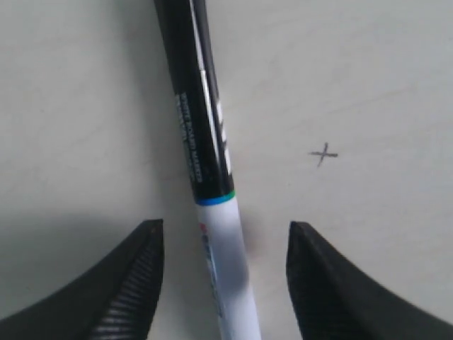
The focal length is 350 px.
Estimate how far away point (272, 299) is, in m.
0.142
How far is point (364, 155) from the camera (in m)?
0.127
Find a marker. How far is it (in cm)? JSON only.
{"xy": [182, 18], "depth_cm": 10.7}
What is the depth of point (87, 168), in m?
0.133
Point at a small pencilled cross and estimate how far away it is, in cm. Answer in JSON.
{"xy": [324, 154], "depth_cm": 12.7}
